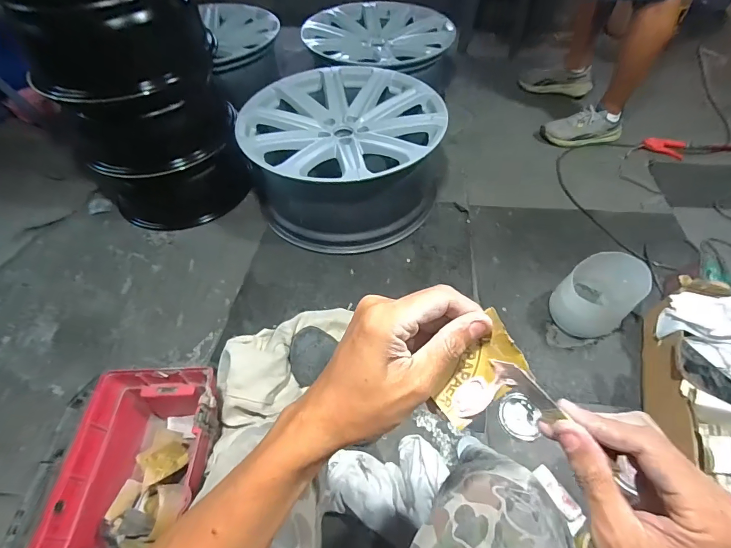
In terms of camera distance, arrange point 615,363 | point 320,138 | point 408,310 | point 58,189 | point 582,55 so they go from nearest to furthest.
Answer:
point 408,310 < point 615,363 < point 320,138 < point 58,189 < point 582,55

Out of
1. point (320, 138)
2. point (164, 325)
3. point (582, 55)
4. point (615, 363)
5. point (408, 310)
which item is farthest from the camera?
point (582, 55)

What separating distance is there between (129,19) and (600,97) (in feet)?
4.57

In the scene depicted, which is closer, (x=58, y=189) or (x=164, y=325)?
(x=164, y=325)

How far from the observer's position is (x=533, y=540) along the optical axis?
31.0 cm

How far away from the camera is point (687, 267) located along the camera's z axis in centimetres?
97.3

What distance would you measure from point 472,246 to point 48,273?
1.20 m

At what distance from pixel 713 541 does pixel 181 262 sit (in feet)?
3.77

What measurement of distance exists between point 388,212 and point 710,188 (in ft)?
3.42

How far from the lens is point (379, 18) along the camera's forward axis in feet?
5.11

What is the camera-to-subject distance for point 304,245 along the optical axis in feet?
3.54

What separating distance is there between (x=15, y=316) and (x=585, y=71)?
2042 millimetres

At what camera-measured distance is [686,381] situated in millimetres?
680

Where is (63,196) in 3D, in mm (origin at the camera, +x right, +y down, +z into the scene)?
(-988, -255, 1261)

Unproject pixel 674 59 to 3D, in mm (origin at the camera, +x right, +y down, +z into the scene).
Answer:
(1398, -971, 1739)

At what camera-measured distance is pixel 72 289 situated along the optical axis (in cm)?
104.5

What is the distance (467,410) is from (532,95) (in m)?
1.73

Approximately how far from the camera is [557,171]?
1.33 m

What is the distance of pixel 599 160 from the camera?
1305 mm

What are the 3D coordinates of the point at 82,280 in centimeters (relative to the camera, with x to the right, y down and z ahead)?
(-77.9, 1.8, 106.0)

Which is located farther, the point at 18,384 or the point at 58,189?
the point at 58,189

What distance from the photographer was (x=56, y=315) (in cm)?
100.4

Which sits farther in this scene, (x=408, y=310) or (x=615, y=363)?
(x=615, y=363)
